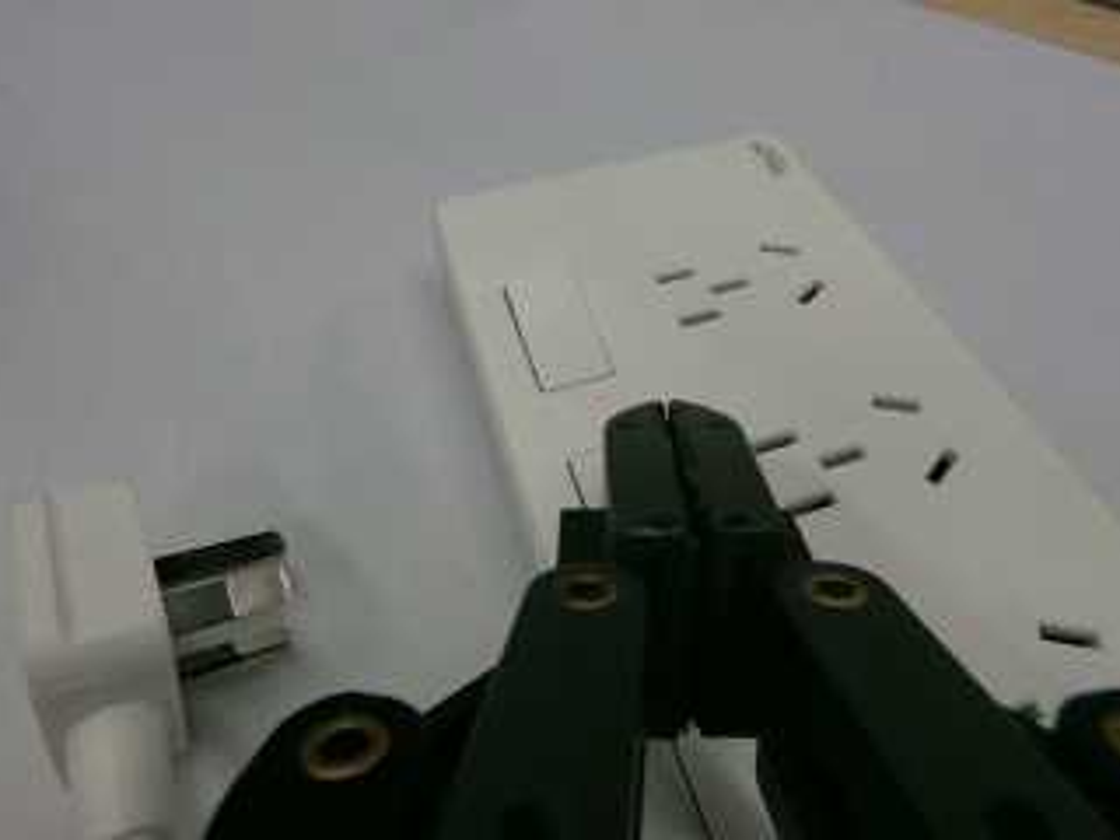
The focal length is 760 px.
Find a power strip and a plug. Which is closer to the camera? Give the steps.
Power strip: at (666, 278), depth ≈ 15.1 cm
Plug: at (110, 603), depth ≈ 10.0 cm
Comparison: 10.0 < 15.1
Answer: plug
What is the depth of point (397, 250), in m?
0.198
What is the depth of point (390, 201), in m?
0.212
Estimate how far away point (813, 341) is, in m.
0.140
